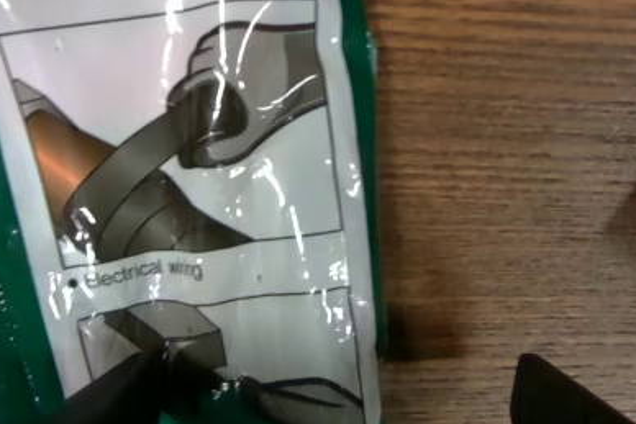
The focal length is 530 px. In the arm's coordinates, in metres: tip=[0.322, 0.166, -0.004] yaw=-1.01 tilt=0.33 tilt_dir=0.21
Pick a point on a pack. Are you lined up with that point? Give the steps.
Pack: at (102, 46)
Spot straight below the gripper: (333, 372)
Error right in the picture ≈ -0.039 m
Error up in the picture ≈ 0.058 m
Picture right, in the arm's axes = (cos(yaw), sin(yaw)) = (cos(-1.01), sin(-1.01)) = (0.532, -0.847)
Picture up, in the arm's axes = (-sin(yaw), cos(yaw)) = (0.847, 0.532)
Move = error right × picture right + error up × picture up = -0.039 × (0.532, -0.847) + 0.058 × (0.847, 0.532) = (0.028, 0.064) m
Goal = tip + move = (0.322, 0.166) + (0.028, 0.064) = (0.350, 0.230) m
Distance to move = √(0.028² + 0.064²) = 0.070 m
Lined up (within 0.02 m)? 0.070 ≥ 0.02, so no
